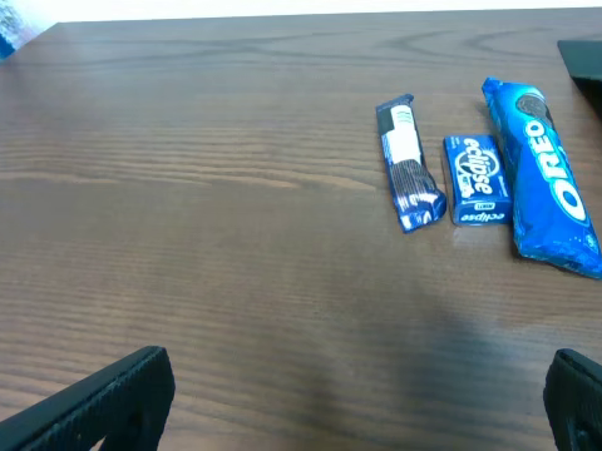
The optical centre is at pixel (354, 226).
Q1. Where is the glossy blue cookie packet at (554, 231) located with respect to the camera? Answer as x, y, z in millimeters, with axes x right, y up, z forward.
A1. 115, -3, 233

